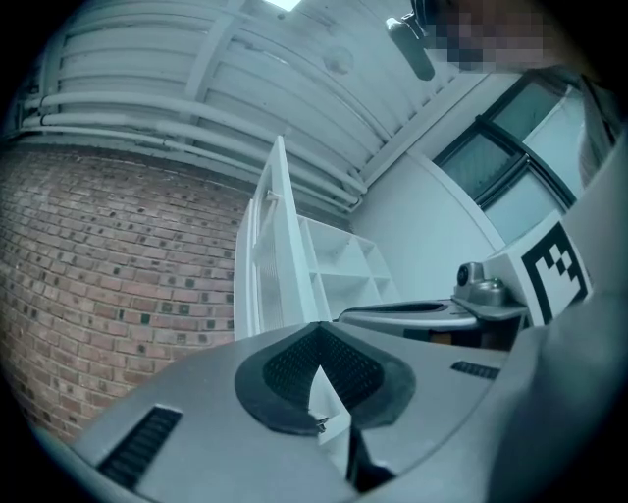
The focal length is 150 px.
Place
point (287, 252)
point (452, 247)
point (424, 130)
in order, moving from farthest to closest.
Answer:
point (424, 130), point (452, 247), point (287, 252)

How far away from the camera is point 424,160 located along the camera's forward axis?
1.13m

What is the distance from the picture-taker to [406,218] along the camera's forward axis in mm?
1259

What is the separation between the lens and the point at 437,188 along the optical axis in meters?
1.05

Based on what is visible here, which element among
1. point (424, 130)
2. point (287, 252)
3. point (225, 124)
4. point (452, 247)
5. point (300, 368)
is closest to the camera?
point (300, 368)

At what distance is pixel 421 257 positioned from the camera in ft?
3.63

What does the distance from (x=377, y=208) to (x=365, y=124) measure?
905 mm

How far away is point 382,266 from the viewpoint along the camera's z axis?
3.494ft

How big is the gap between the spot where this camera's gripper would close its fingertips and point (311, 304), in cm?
4.3

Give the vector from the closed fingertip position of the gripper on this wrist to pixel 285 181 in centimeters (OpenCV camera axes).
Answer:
(-6.4, -18.1, 14.8)

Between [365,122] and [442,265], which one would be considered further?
[365,122]

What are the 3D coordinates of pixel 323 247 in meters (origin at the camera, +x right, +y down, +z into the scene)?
(0.055, -0.019, 1.021)

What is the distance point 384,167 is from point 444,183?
0.67 meters

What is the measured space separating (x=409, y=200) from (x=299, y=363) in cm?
158.5

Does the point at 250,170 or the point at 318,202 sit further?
the point at 318,202

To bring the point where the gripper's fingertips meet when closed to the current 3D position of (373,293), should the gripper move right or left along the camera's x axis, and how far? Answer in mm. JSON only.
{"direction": "right", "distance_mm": 325}

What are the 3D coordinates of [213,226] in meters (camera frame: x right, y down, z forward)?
(-0.579, -0.133, 0.742)

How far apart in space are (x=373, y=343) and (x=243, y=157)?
1.29 m

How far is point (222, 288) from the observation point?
2.003ft

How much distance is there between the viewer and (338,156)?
146.7 centimetres

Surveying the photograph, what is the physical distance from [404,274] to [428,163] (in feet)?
3.59

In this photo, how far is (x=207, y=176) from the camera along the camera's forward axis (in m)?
0.89

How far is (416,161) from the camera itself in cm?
120.1

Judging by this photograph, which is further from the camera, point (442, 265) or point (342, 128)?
point (342, 128)

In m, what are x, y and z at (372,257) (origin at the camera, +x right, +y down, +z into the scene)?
(0.454, 0.064, 1.135)

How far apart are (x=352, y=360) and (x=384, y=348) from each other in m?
0.02

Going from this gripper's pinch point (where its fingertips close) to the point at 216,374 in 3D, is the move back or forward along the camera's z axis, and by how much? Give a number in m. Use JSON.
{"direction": "back", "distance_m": 0.066}
